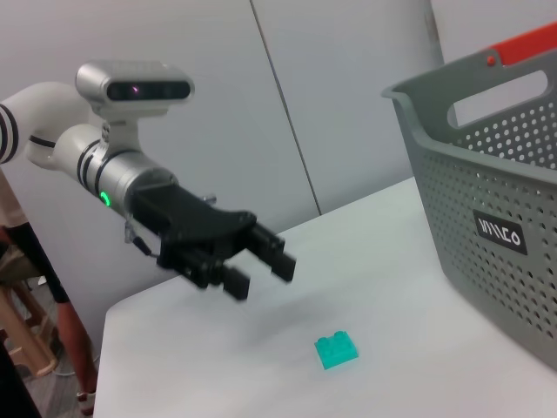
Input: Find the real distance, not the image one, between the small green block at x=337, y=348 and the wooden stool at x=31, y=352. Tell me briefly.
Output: Roughly 2.37 m.
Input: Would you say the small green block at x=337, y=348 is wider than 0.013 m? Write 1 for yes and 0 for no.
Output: 1
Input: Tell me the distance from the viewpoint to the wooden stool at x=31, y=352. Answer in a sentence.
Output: The depth is 2.45 m.
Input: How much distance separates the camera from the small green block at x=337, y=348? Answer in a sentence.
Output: It's 0.47 m away.
